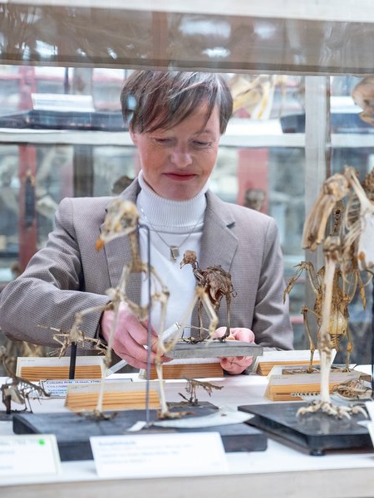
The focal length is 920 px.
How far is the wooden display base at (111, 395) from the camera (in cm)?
145.2
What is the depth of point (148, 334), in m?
1.31
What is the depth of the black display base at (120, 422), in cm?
124.7
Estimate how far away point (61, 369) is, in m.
1.82
